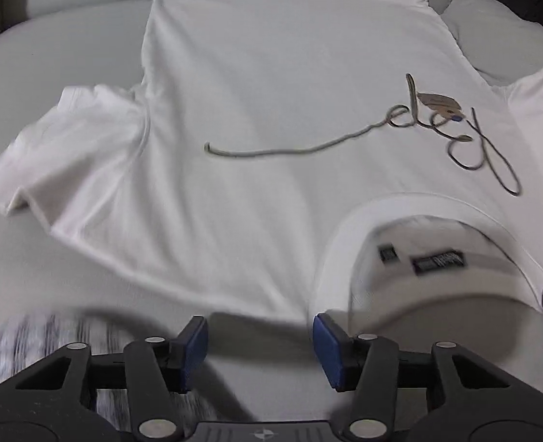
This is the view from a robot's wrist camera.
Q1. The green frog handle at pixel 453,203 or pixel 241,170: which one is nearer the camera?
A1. Not in view

